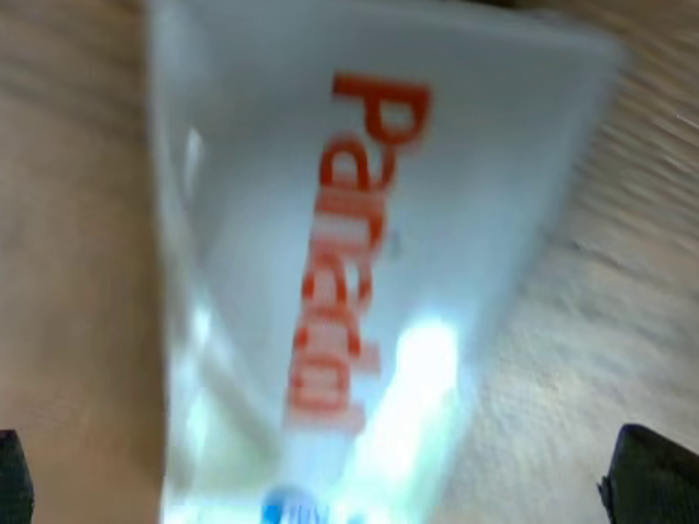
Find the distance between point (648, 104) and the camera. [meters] 0.100 meters
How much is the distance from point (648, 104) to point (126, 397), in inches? 4.6 inches
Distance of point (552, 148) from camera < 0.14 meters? yep
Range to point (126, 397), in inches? 5.0 inches
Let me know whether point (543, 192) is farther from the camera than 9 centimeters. nope
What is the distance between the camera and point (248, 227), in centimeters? 7.2 centimeters
